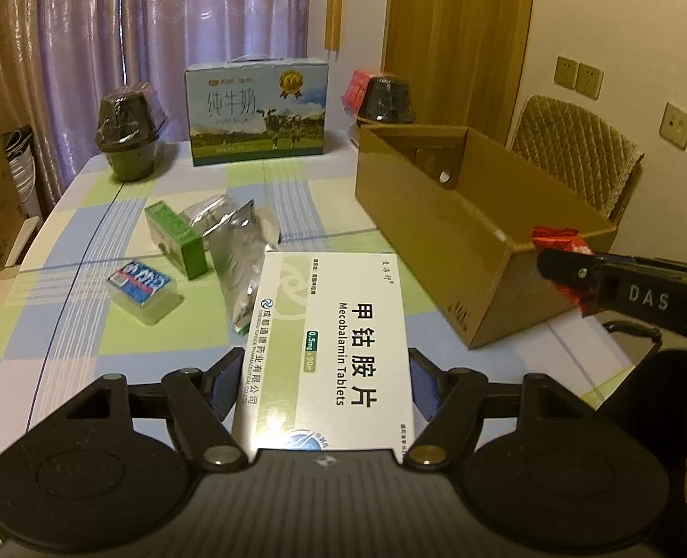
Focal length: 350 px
Does pixel (120, 27) lie farther from the camera than pixel (141, 279)?
yes
Does pixel (489, 396) lie farther from the camera than pixel (35, 150)?
no
Does pixel (350, 39) lie farther from the camera than pixel (446, 355)?
yes
